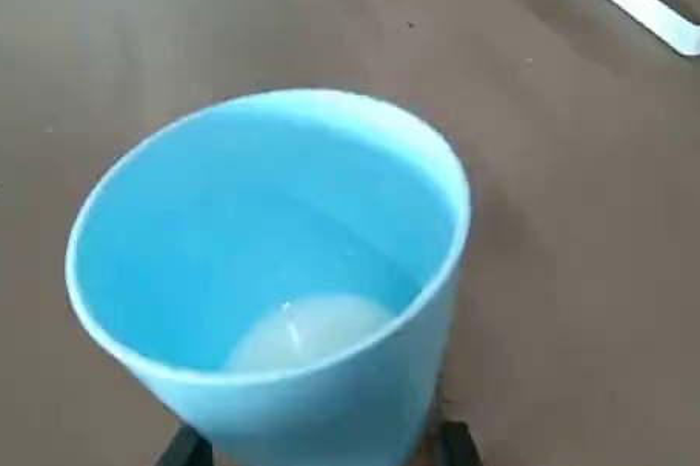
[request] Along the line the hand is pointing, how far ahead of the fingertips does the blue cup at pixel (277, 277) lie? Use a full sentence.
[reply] The axial distance from the jaws to the blue cup at pixel (277, 277) is 1.5 centimetres.
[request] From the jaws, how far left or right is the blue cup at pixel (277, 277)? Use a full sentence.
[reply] The side offset from the fingertips to the blue cup at pixel (277, 277) works out to 1.5 centimetres left.
